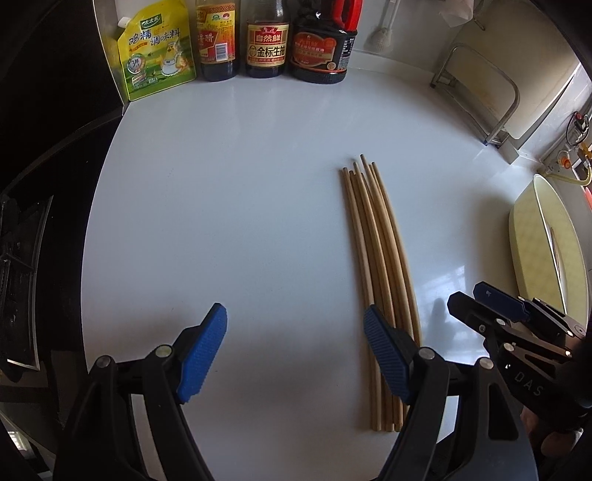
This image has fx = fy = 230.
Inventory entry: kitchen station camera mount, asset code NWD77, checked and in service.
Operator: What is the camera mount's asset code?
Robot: The camera mount's asset code is NWD77.
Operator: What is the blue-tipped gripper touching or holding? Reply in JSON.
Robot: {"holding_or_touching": "chopsticks"}
Operator: How distant is the white worktop @ 229,207 from the point at 420,356?
Robot: 17.4 centimeters
Operator: Which object has the greater depth, the point at 324,91 or the point at 126,211?
Robot: the point at 324,91
Operator: Looking at this photo, is the point at 385,349 or the white worktop @ 229,207 farther from where the picture was taken?
Robot: the white worktop @ 229,207
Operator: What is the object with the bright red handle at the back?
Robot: A dark sauce bottle
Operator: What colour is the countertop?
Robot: The countertop is white.
Operator: Camera-to-point at 420,356 range?
Robot: 7.0 centimeters
